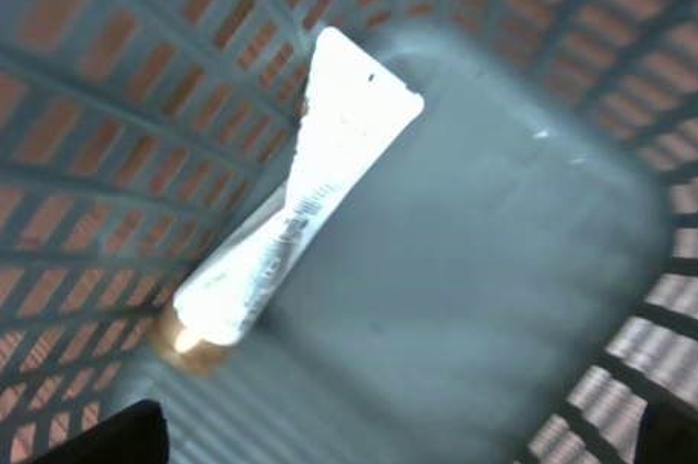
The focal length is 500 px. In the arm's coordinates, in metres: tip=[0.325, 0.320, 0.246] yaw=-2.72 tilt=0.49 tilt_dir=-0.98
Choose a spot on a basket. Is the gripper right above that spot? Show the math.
Basket: at (104, 90)
Spot straight below the gripper: (423, 314)
Offset right in the picture ≈ -0.112 m
Offset up in the picture ≈ 0.093 m
Picture right, in the arm's axes = (cos(yaw), sin(yaw)) = (cos(-2.72), sin(-2.72)) = (-0.912, -0.409)
Picture up, in the arm's axes = (-sin(yaw), cos(yaw)) = (0.409, -0.912)
Move = offset right × picture right + offset up × picture up = -0.112 × (-0.912, -0.409) + 0.093 × (0.409, -0.912) = (0.140, -0.039) m
Target = tip + move = (0.325, 0.320) + (0.140, -0.039) = (0.465, 0.281) m
Distance to move = √(0.140² + (-0.039)²) = 0.145 m
Lined up (within 0.02 m)? 0.145 ≥ 0.02, so no
